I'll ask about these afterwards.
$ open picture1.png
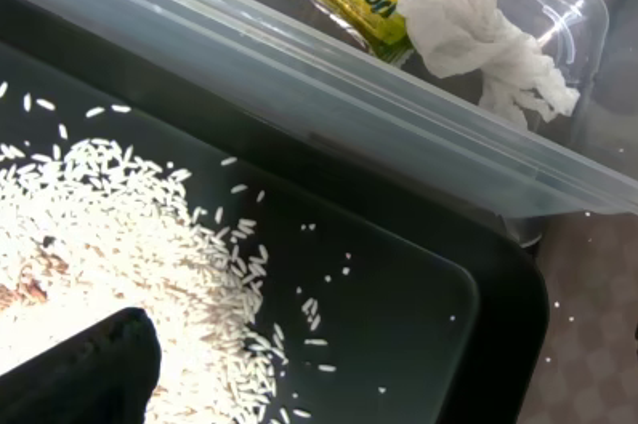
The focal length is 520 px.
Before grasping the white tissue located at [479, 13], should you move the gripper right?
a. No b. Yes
b
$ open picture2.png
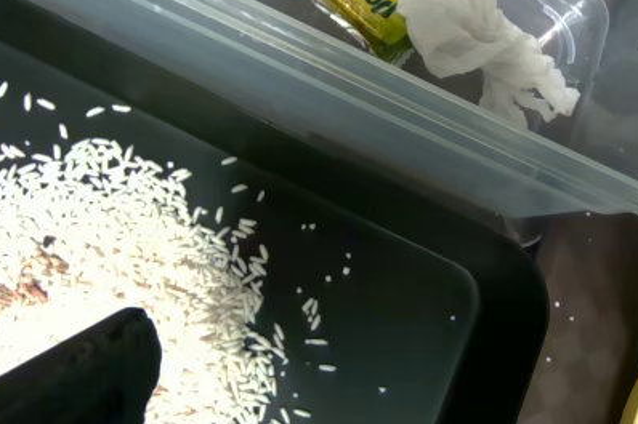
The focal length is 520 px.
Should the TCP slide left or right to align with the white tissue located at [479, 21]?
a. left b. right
b
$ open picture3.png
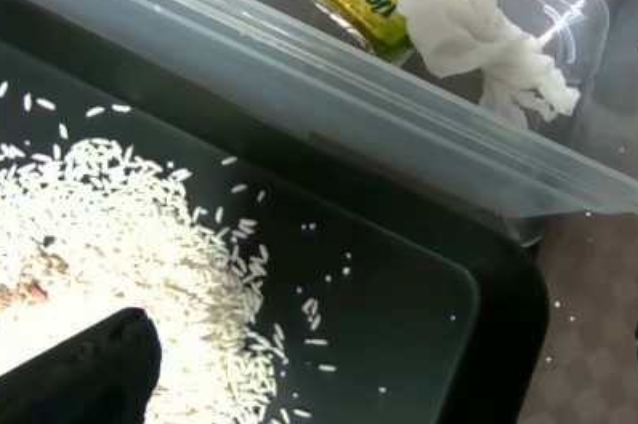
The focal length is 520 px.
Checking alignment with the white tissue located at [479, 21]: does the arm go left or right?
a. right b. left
a
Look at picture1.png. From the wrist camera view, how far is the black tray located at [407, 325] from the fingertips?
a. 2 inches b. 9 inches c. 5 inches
c
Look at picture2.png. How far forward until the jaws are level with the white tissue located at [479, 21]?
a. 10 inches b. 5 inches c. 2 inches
b
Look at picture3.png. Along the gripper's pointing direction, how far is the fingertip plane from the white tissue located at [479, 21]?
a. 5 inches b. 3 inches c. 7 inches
a
